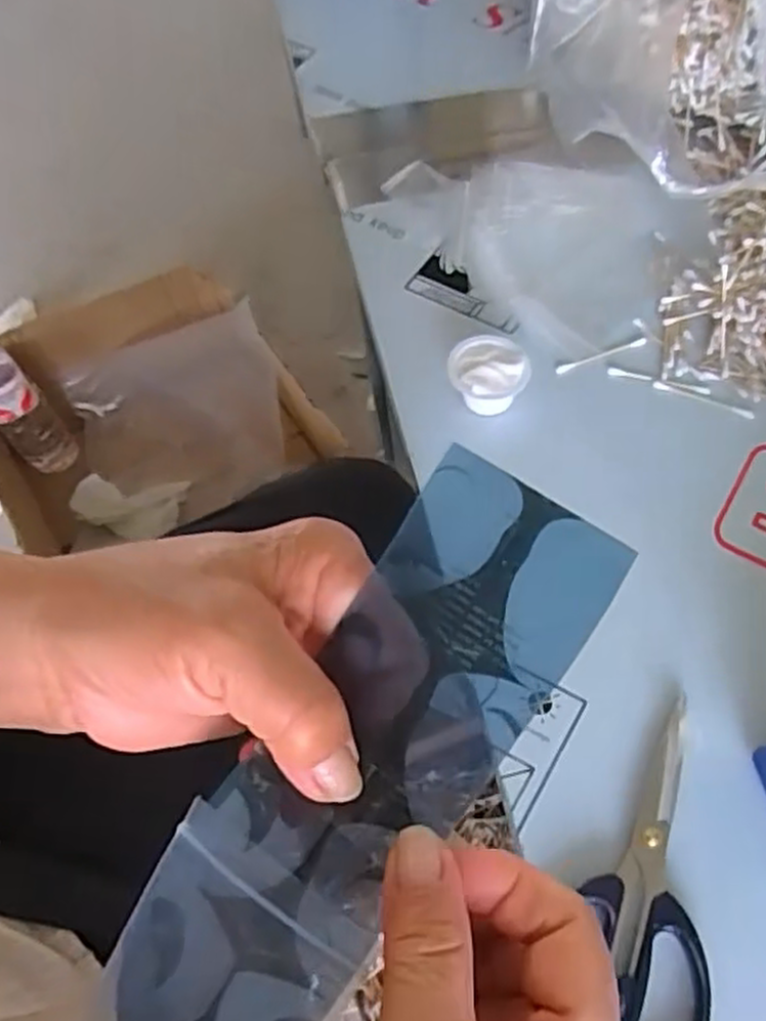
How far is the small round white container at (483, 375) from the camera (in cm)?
53.5
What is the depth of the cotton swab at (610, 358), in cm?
56.7
